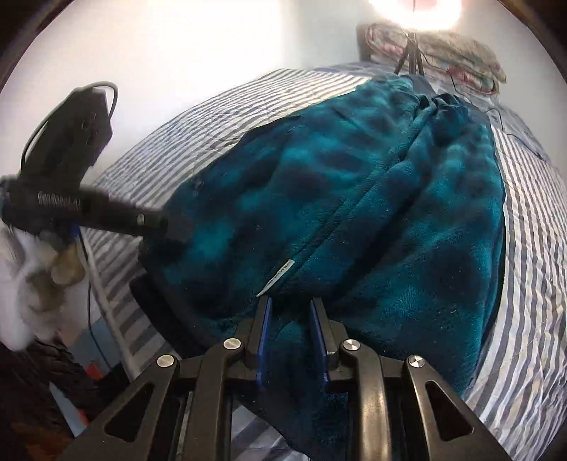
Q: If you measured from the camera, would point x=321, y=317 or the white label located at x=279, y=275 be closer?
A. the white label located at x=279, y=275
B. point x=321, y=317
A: B.
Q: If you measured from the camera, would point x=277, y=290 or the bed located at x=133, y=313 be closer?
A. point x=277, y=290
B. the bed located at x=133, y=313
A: A.
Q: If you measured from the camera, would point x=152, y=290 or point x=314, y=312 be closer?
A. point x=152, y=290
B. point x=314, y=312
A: B.
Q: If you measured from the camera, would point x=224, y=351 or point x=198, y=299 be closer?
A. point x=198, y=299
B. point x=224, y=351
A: B.
